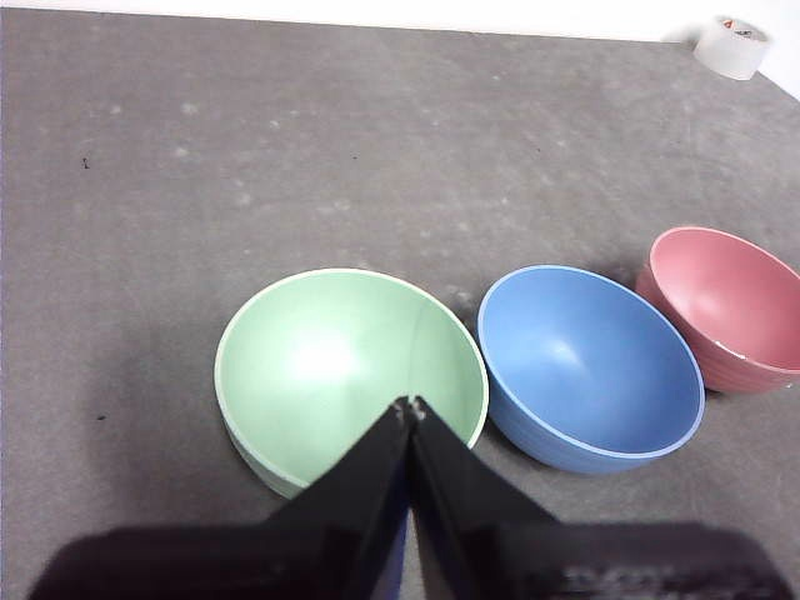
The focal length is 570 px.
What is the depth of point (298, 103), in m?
0.620
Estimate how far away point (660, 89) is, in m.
0.857
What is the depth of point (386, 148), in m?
0.600
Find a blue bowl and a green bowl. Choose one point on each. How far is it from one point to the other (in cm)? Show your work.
Blue bowl: pixel (588, 365), depth ≈ 42.7 cm
Green bowl: pixel (336, 363), depth ≈ 38.4 cm
Difference in the image plane ≈ 18.4 cm
Depth difference = 42.7 - 38.4 = 4.3 cm
Total distance = √(difference in the image plane² + depth difference²) = √(18.4² + 4.3²) = 18.9 cm
